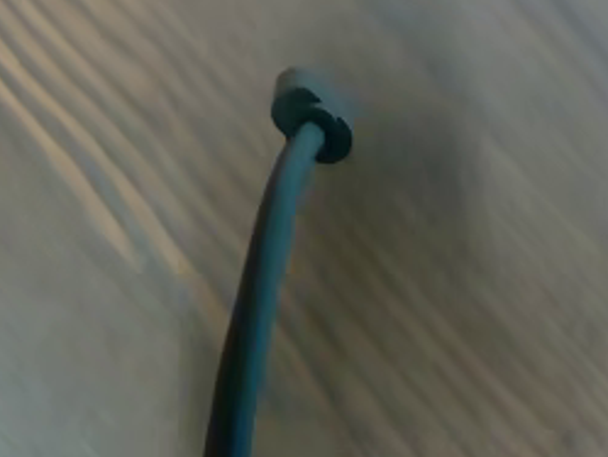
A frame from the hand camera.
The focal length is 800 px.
pixel (30, 448) vs pixel (557, 213), which is further away
pixel (557, 213)
Quick one: depth of pixel (45, 243), in meters?
approx. 0.264 m
distance from camera to pixel (589, 52), in meters?
approx. 0.363 m
